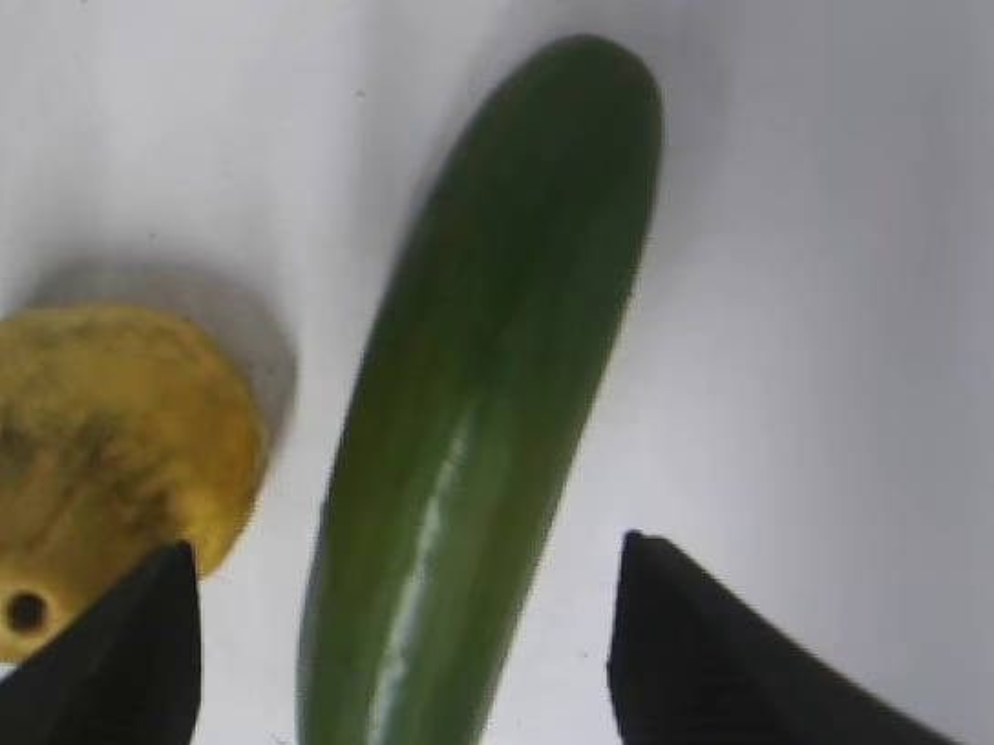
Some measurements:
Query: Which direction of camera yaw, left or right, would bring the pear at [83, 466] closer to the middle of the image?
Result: left
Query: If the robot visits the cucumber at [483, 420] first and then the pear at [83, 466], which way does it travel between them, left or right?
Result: left
